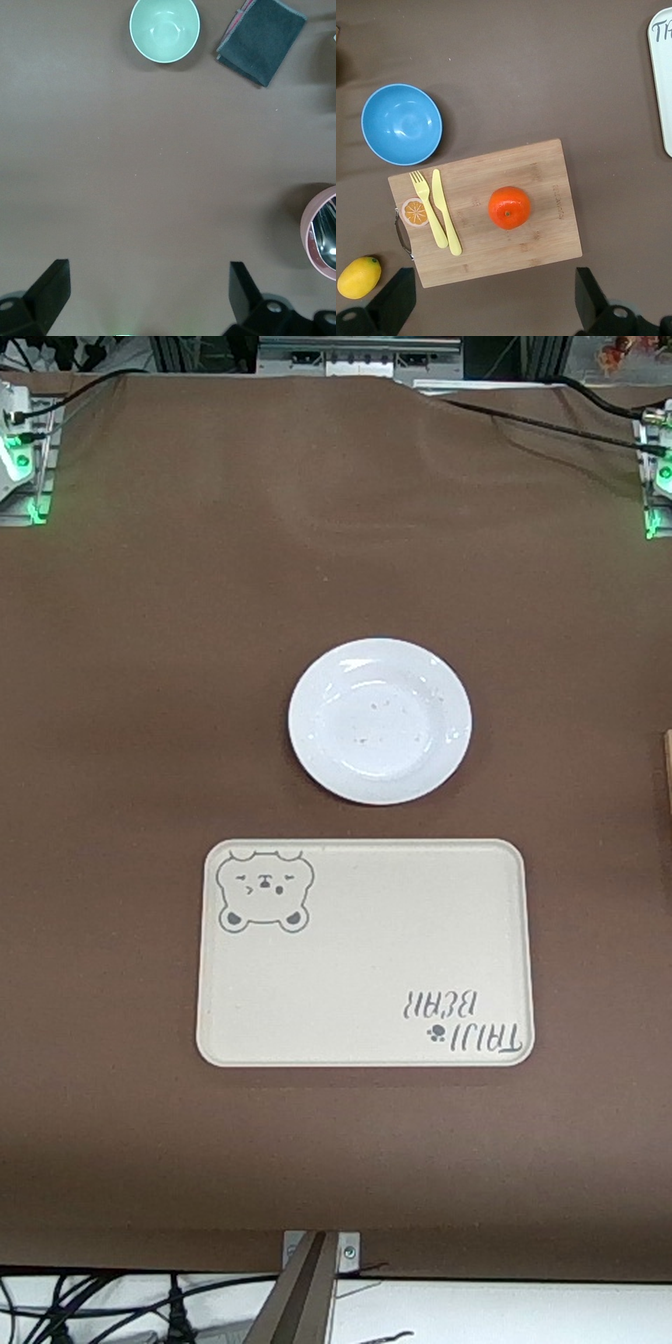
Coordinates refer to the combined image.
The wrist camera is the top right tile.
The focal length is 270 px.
- What distance is the orange at (509, 207) from the robot's fingertips? Tell me briefly.
- The orange at (509, 207) is located 29.1 cm from the end effector's fingertips.
